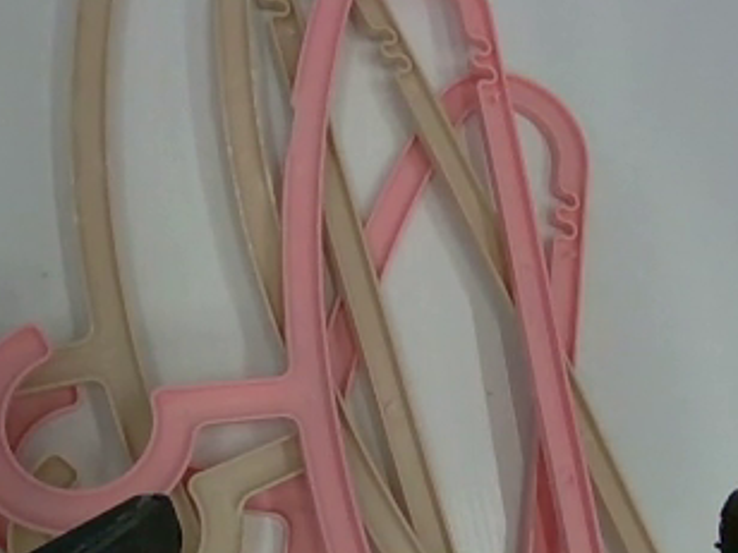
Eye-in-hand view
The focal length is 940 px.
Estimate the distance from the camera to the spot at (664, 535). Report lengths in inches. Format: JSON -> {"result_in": 15.5}
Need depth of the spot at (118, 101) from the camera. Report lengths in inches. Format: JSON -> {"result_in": 15.8}
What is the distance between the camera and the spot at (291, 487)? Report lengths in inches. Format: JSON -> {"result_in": 14.0}
